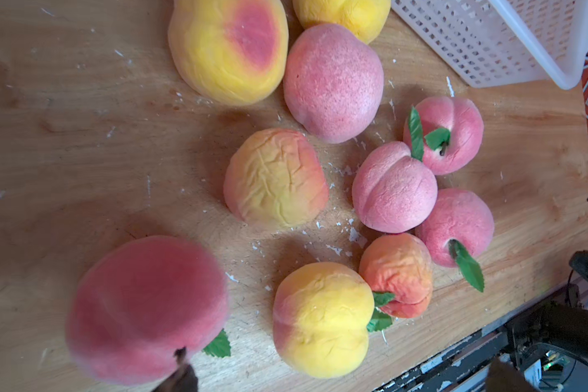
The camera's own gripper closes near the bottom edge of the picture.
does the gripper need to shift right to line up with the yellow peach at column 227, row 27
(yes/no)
No
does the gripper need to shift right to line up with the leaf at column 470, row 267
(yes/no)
Yes
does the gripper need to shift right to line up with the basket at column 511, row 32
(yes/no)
Yes
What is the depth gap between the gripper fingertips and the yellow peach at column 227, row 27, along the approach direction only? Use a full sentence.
Projected onto the approach axis, the distance from the fingertips to the yellow peach at column 227, row 27 comes to 4.9 in.
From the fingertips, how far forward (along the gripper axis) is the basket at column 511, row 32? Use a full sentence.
The basket at column 511, row 32 lies ahead of the gripper tips, along the gripper axis, by 9.3 in.
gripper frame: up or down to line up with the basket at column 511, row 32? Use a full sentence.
To aim directly at the basket at column 511, row 32, the end effector must shift, in its own frame, up.
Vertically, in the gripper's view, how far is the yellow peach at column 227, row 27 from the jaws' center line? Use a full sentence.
Seen from the wrist camera, the yellow peach at column 227, row 27 sits off the gripper axis vertically, at 4.3 in up.
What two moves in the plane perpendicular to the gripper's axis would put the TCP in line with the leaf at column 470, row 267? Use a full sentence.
The sideways and vertical offset from the gripper's axis to the leaf at column 470, row 267 is 5.0 in right and 2.5 in down.
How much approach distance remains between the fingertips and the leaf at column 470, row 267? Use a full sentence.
In the gripper's forward direction, the gap from the tips to the leaf at column 470, row 267 measures 5.8 in.
